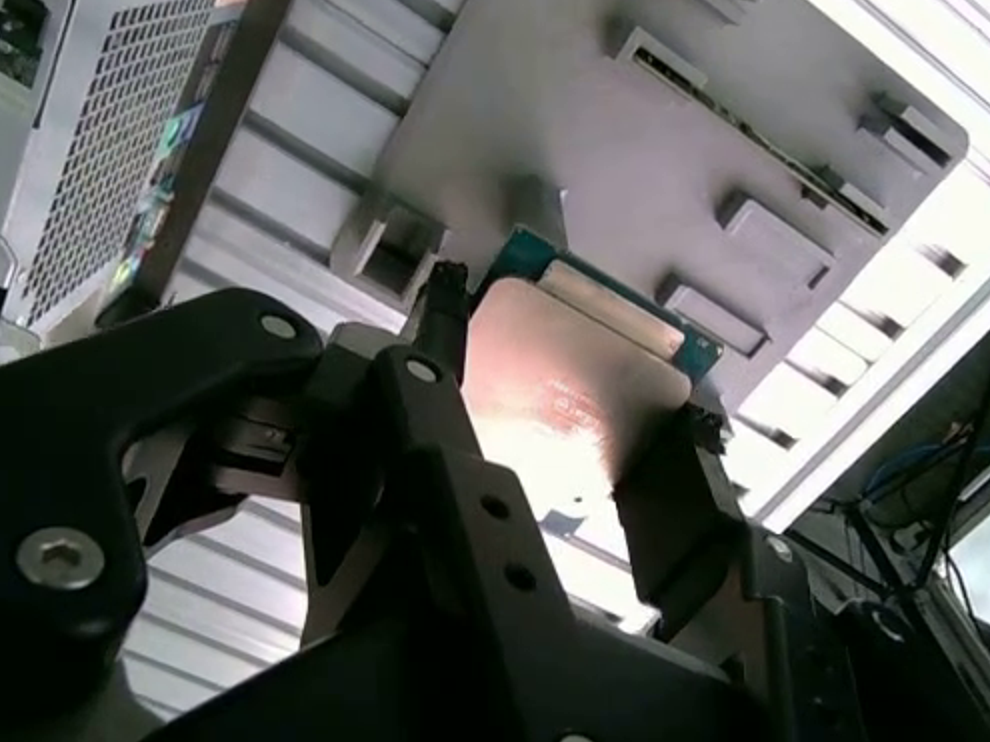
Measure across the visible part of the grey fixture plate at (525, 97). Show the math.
Physical size ≈ 21.5 cm
Opposite edges: (455, 30), (871, 257)
Apparent size = sqrt((871 - 455)^2 + (257 - 30)^2) = 474 px
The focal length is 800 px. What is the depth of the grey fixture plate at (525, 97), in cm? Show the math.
Distance from the camera = focal length * physical size / apparent size = 800 * 21.5 / 474 = 36.3 cm
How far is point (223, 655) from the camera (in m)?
0.532
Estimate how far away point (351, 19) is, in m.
0.328
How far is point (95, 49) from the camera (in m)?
0.198
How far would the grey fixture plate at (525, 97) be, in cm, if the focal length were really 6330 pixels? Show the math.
Distance from the camera = focal length * physical size / apparent size = 6330 * 21.5 / 474 = 287.1 cm
